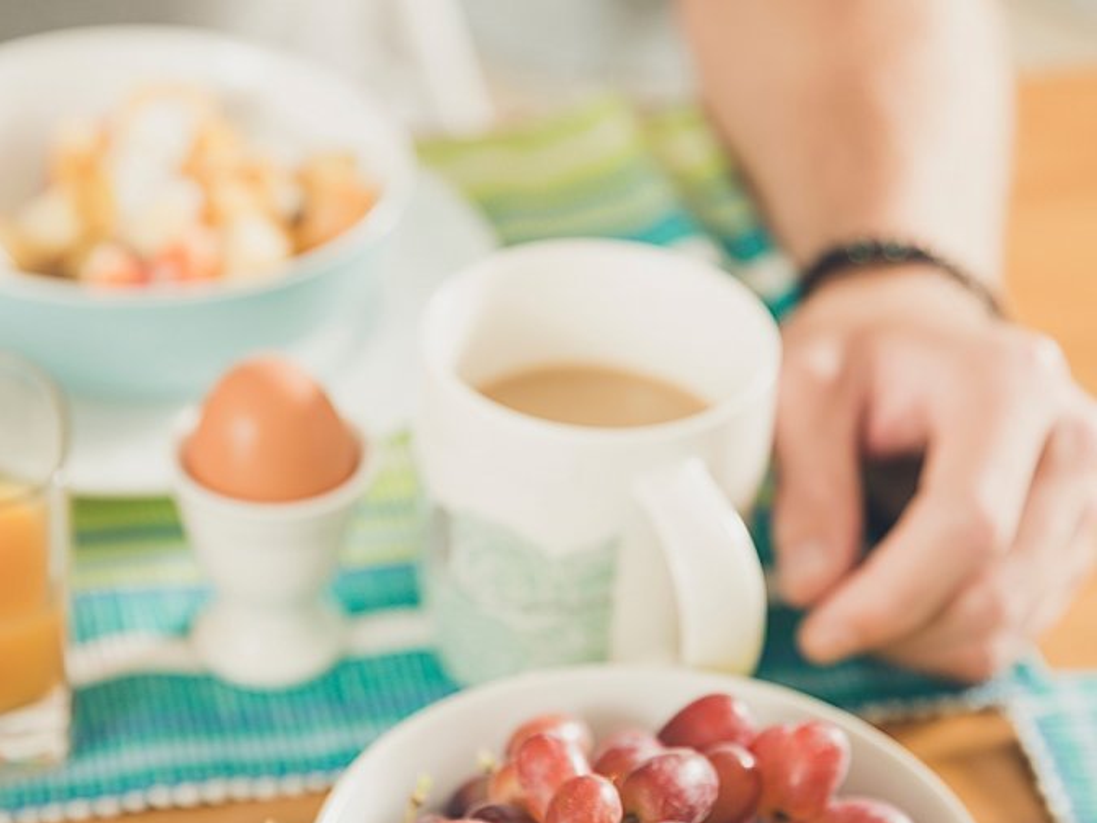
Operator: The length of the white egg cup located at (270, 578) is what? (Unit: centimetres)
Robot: 7.1 cm
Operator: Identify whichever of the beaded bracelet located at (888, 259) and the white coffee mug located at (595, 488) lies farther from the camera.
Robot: the beaded bracelet
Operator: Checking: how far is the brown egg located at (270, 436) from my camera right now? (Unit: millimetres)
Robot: 654 mm
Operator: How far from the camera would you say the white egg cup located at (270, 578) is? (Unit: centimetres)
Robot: 67.0 cm
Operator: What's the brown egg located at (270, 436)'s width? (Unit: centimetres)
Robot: 4.2 cm
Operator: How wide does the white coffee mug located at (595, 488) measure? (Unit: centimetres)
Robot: 8.7 cm
